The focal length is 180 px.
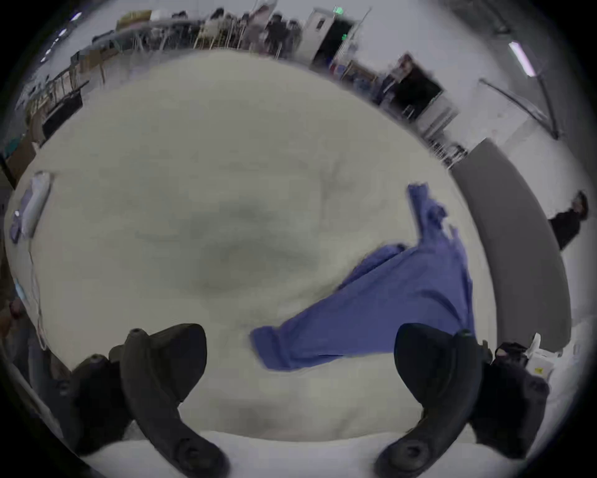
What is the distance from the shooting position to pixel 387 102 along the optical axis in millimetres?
4104

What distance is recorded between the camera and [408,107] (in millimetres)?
4660

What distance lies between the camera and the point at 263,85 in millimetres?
524

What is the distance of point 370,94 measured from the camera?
13.266 feet

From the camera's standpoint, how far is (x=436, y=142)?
14.360 ft
